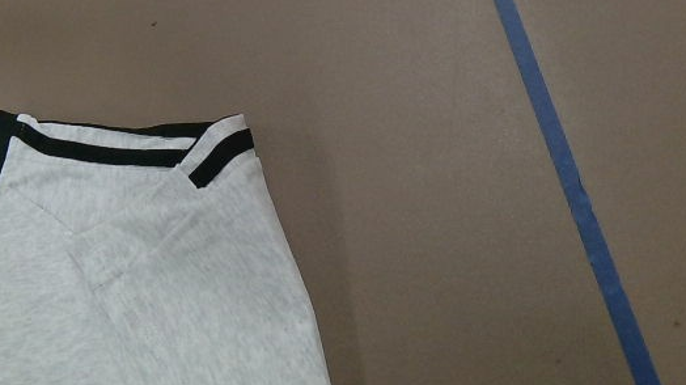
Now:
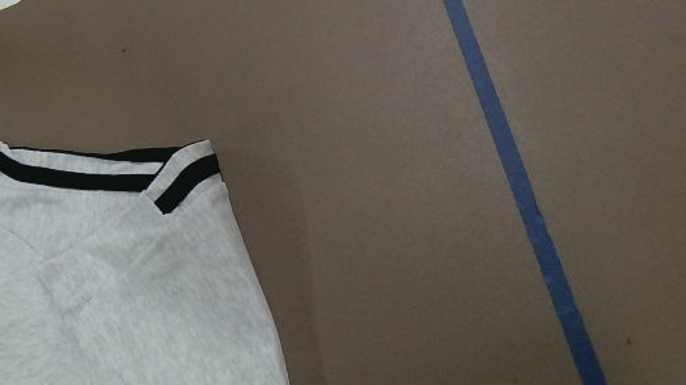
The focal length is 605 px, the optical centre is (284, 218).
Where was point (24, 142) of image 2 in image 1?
[52, 115]
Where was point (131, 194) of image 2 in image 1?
[162, 169]
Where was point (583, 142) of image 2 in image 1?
[629, 119]
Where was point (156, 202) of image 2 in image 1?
[190, 176]
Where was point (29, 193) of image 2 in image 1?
[58, 167]
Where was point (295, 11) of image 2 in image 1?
out of view
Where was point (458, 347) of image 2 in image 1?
[499, 327]
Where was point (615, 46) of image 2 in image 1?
[664, 22]
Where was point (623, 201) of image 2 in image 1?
[672, 180]
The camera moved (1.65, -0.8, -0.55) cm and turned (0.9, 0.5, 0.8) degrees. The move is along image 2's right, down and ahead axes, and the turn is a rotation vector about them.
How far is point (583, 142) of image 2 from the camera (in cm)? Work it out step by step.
In image 1: (629, 119)
Lens distortion: small
Without the rotation = (629, 119) rotated by (-0.9, -0.5, -0.8) degrees = (620, 124)
Disparity in x = 620 - 583 = 37 px
Pixels from centre = 620 - 284 = 336 px
Depth = (focal length × move right - pixels from centre × move ahead) / disparity = (605 × 1.65 - 336 × (-0.55)) / 37 = (998.25 - (-184.8)) / 37 = 1183.05 / 37 = 32.0 cm
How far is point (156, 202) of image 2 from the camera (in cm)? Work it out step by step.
In image 1: (190, 176)
Lens distortion: small
Without the rotation = (190, 176) rotated by (-0.9, -0.5, -0.8) degrees = (184, 187)
Disparity in x = 184 - 156 = 28 px
Pixels from centre = 184 - 284 = -100 px
Depth = (focal length × move right - pixels from centre × move ahead) / disparity = (605 × 1.65 - (-100) × (-0.55)) / 28 = (998.25 - 55) / 28 = 943.25 / 28 = 33.7 cm
